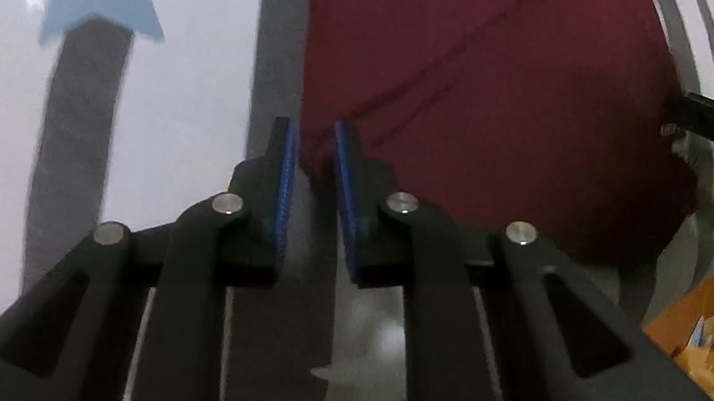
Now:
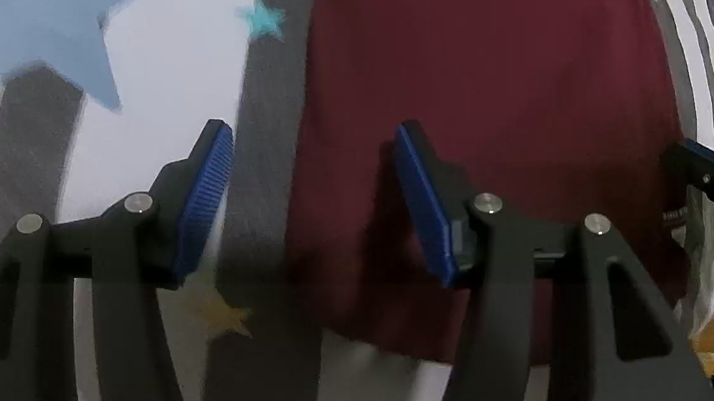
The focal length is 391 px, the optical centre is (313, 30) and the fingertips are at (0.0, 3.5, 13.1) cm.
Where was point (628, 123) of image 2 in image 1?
[606, 43]
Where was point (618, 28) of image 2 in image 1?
out of view
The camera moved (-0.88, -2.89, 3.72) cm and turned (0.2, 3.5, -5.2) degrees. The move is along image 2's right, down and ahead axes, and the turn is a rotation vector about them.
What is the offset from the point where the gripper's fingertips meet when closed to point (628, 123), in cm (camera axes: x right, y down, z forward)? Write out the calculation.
Match in image 1: (606, 43)
Lens distortion: too large to triangulate
Depth by eye: about 15.4 cm
Right of the camera: about 16.9 cm
Down from the camera: about 5.0 cm
Offset = (right, down, depth) - fingertips = (16.9, 5.0, 15.4) - (0.0, 3.5, 13.1) = (16.9, 1.5, 2.3) cm
Between the fingers? no
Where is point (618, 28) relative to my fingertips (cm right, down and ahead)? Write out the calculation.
Match in image 1: out of view, so can't triangulate
Depth by eye: about 18.1 cm
Right of the camera: about 18.3 cm
Down from the camera: about -0.1 cm
Offset = (right, down, depth) - fingertips = (18.3, -0.1, 18.1) - (0.0, 3.5, 13.1) = (18.3, -3.6, 5.0) cm
Between the fingers? no
